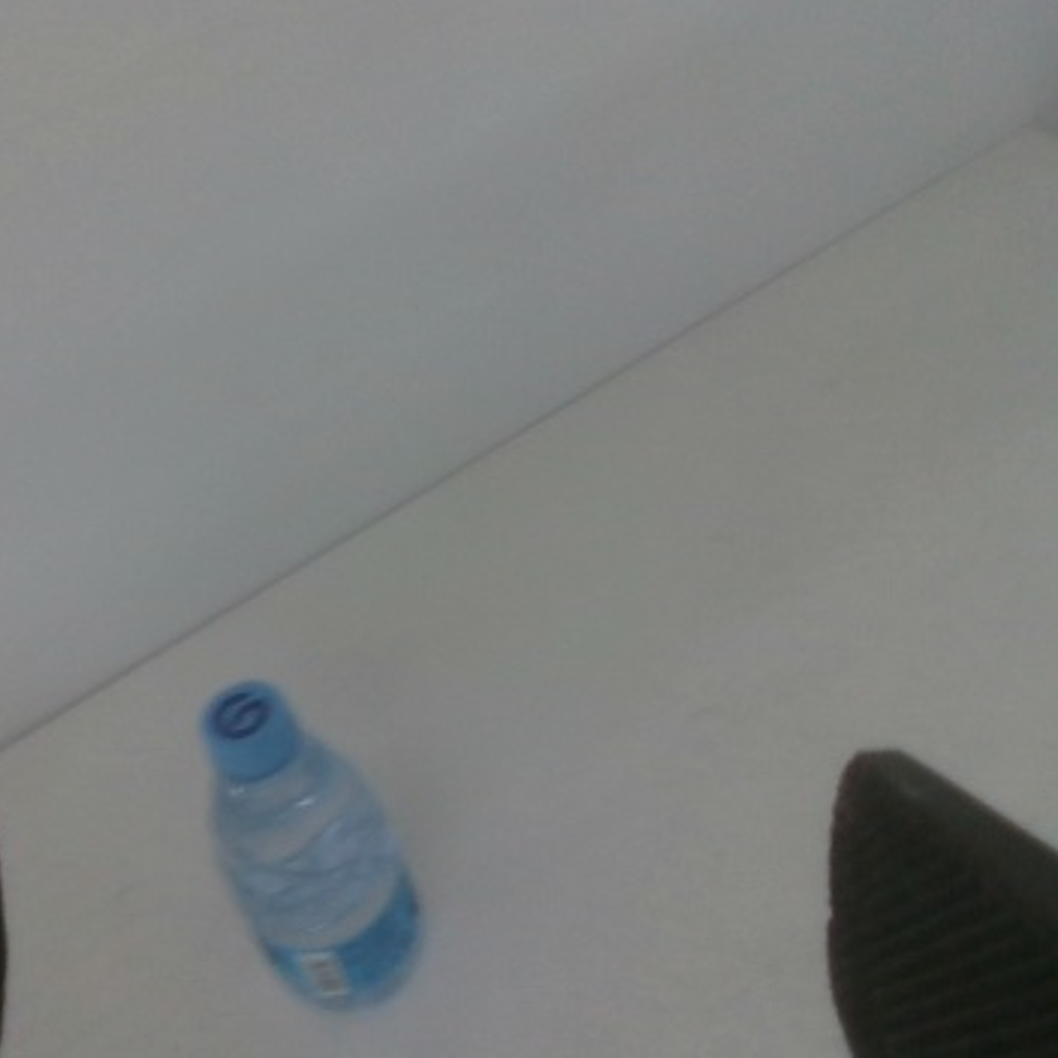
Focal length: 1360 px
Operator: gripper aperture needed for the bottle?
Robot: about 6.2cm
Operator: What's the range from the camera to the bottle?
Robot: about 48.6cm
